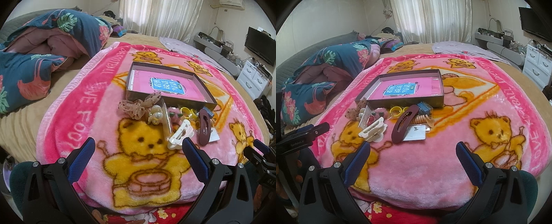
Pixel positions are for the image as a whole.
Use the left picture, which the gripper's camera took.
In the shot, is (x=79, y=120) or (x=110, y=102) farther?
(x=110, y=102)

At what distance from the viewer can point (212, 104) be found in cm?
28.4

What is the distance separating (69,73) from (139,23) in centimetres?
255.7

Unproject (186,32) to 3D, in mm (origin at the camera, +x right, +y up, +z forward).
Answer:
(1308, 2085, 2089)

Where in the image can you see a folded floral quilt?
[43, 43]

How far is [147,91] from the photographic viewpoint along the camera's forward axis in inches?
13.17

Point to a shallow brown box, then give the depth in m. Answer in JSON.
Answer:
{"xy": [206, 89], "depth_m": 0.355}

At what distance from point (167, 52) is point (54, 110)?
809 millimetres

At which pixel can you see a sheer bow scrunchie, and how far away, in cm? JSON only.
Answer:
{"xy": [136, 106], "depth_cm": 22.9}

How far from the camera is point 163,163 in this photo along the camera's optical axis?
183mm

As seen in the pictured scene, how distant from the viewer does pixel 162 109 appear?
0.759 feet

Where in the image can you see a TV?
(260, 45)

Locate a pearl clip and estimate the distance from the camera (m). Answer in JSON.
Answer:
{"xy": [156, 116], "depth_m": 0.227}

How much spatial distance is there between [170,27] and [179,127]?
2923mm

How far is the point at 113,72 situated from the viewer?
41.1 centimetres

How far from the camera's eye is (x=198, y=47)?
2229 millimetres

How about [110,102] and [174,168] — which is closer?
[174,168]

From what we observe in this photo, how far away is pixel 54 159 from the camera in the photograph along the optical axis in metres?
0.146

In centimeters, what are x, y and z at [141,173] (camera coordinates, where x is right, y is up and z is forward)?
(0.8, -11.8, 17.1)

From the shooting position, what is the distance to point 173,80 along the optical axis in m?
0.417

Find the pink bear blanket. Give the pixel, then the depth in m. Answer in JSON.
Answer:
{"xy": [86, 110], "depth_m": 0.255}

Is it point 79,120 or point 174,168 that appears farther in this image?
point 79,120

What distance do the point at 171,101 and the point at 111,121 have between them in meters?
0.165
